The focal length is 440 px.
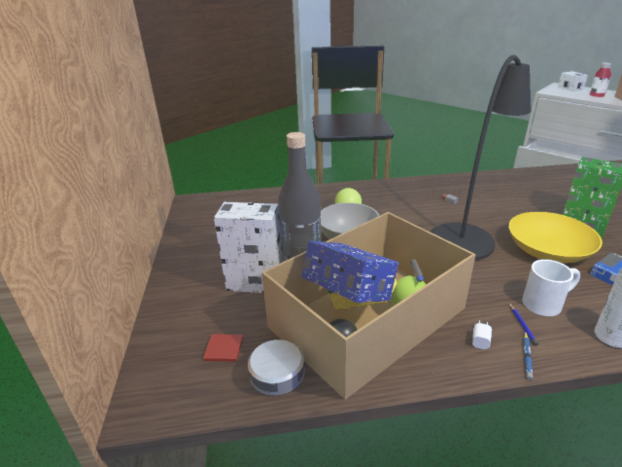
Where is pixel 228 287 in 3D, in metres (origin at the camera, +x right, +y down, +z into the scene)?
(-0.159, 0.105, 0.856)

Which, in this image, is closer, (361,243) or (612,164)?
(361,243)

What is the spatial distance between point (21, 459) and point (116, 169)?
3.655 ft

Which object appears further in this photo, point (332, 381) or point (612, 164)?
point (612, 164)

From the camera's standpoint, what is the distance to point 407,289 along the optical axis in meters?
0.74

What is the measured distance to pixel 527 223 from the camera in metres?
0.99

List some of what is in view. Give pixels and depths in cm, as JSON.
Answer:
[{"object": "tile", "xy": [224, 347], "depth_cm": 72.6}, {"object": "box", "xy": [350, 271], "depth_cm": 64.1}, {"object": "can", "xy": [276, 367], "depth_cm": 65.0}]

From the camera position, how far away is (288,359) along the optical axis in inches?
26.07

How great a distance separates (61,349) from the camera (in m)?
0.53

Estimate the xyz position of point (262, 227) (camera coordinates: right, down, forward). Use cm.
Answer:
(-8.4, -1.1, 77.2)

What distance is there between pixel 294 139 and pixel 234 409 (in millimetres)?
422

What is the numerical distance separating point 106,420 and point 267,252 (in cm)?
35.5

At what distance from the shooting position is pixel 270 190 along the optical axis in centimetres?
123.7

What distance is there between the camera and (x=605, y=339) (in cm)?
70.0

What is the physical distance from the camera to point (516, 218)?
98.0cm

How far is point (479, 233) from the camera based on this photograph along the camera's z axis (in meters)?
0.97

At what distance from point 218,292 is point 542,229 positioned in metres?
0.74

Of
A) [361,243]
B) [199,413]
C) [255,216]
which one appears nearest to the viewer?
[199,413]
